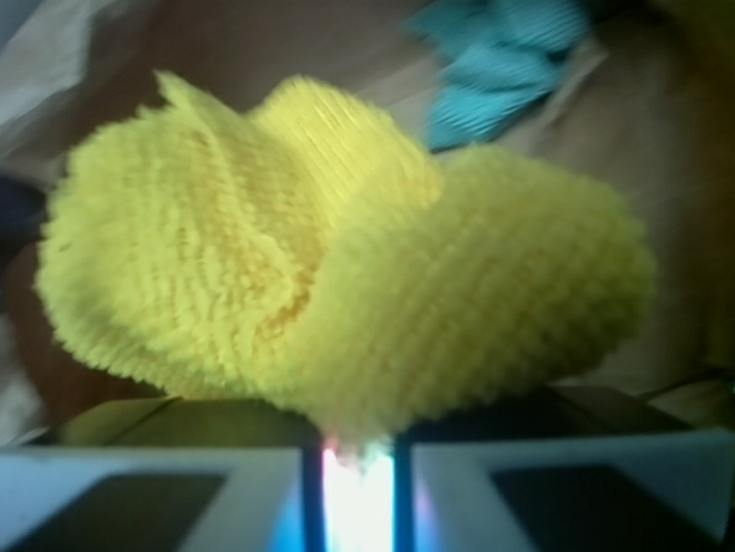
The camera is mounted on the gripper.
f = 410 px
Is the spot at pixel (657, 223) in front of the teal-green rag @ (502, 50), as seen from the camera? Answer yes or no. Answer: no
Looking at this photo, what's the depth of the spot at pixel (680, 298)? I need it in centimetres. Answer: around 16.4 cm
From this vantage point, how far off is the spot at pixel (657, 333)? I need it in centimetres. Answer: around 16.7 cm
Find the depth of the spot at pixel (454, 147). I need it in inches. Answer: around 6.6 in
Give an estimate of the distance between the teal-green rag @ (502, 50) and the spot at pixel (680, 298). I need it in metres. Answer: around 0.120 m
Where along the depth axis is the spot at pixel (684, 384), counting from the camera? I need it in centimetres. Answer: around 16.6 cm
